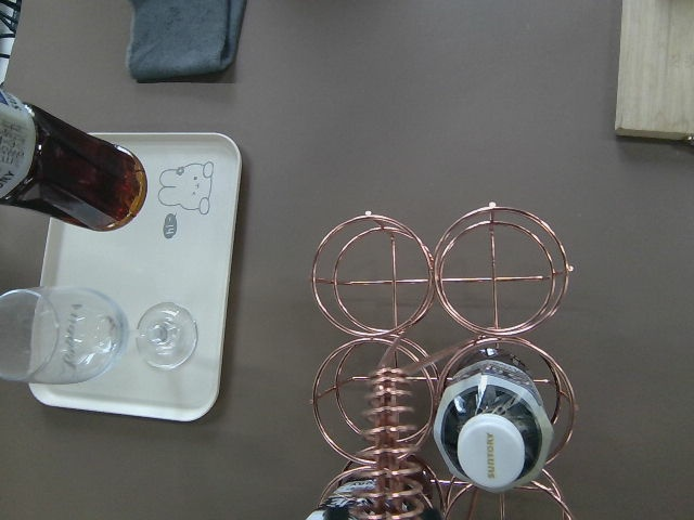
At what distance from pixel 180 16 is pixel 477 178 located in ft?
1.277

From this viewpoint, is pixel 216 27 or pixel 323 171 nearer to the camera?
pixel 323 171

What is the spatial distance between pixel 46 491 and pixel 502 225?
0.558 meters

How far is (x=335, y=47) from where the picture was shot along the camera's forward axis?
0.552 meters

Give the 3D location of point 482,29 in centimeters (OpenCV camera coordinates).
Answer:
(14.0, -24.3, 52.5)

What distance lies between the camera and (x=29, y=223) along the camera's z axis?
59.1 centimetres

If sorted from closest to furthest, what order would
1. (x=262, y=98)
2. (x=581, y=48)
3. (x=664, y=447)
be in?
(x=664, y=447) → (x=581, y=48) → (x=262, y=98)

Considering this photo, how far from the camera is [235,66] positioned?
1.876 ft

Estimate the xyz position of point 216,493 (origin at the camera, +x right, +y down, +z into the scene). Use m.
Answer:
(-0.133, 0.233, 0.509)

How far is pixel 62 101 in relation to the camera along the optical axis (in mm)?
609

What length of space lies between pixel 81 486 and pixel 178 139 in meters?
0.391

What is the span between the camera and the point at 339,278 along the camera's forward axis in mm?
517

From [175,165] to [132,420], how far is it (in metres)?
0.282

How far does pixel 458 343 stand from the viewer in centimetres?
48.1

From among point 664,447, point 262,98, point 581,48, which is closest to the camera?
point 664,447

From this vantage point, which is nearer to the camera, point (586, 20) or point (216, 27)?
point (586, 20)

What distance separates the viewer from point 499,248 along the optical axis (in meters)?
0.492

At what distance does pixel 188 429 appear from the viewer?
523 millimetres

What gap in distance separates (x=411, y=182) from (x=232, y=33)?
0.271m

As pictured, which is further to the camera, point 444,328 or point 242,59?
point 242,59

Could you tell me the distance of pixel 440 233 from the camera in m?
0.505

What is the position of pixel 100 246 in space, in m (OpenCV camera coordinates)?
(-0.279, -0.019, 0.570)

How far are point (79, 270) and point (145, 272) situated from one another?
82 millimetres
